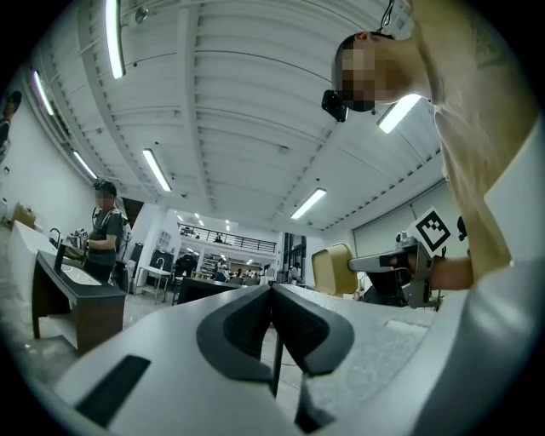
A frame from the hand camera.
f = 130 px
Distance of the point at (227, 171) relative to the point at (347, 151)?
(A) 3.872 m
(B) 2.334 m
(B)
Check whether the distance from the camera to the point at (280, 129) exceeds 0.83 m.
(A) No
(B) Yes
(B)
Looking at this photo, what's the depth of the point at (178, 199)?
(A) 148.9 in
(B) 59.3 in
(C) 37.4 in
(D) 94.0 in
(A)
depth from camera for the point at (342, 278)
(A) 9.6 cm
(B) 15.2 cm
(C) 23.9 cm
(C)
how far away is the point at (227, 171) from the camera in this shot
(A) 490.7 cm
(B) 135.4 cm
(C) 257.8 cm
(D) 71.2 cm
(C)
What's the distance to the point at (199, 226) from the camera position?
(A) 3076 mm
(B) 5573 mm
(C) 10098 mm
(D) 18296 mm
(B)
